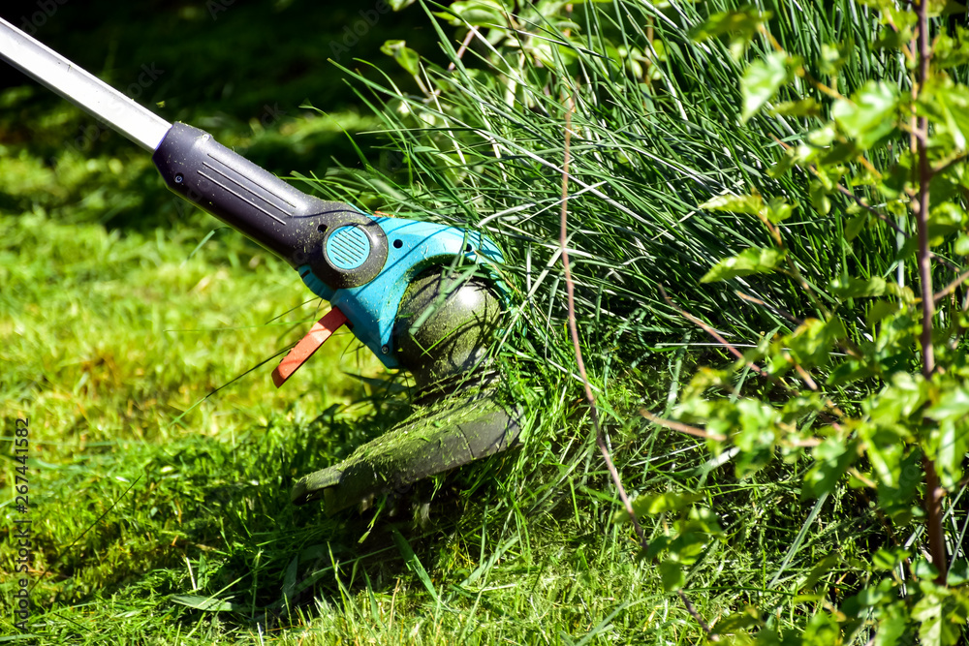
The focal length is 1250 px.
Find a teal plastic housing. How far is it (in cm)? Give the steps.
Pixel: (399, 274)
Endpoints: (347, 315), (479, 231)
Size in pixels = √((479 - 347)² + (315 - 231)²) = 156 px
Physical size ≈ 14.9 cm
Depth = focal length × physical size / size in pixels = 1250 × 14.9 / 156 = 119.4 cm
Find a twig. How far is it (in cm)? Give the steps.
Pixel: (581, 362)
Endpoints: (570, 95), (709, 637)
Size in pixels = √((709 - 570)² + (637 - 95)²) = 560 px
Physical size ≈ 44.4 cm
Depth = focal length × physical size / size in pixels = 1250 × 44.4 / 560 = 99.1 cm
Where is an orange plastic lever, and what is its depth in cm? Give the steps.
Pixel: (308, 345)
Endpoints: (273, 383), (341, 312)
Size in pixels = √((341 - 273)² + (383 - 312)²) = 98 px
Physical size ≈ 9.3 cm
Depth = focal length × physical size / size in pixels = 1250 × 9.3 / 98 = 118.6 cm
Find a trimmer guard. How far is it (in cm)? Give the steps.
Pixel: (415, 450)
Endpoints: (293, 501), (519, 410)
Size in pixels = √((519 - 293)² + (501 - 410)²) = 244 px
Physical size ≈ 21.6 cm
Depth = focal length × physical size / size in pixels = 1250 × 21.6 / 244 = 110.7 cm
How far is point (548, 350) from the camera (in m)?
1.197
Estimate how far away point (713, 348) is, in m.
1.188
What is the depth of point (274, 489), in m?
1.335
